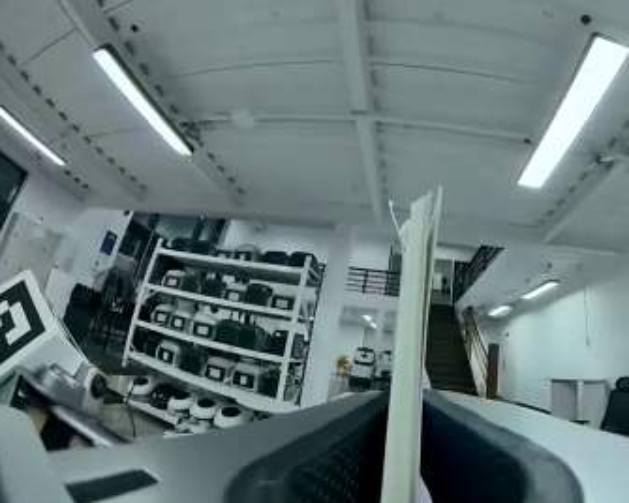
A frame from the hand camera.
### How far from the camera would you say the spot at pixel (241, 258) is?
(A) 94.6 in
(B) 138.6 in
B

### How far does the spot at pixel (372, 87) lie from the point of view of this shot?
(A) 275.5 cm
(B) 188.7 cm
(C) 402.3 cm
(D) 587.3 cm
B

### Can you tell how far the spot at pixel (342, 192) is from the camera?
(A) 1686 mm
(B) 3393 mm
B

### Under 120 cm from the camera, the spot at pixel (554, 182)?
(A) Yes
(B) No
B

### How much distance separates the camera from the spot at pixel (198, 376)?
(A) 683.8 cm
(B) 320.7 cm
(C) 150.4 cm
B

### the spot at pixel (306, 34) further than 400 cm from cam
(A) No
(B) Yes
A

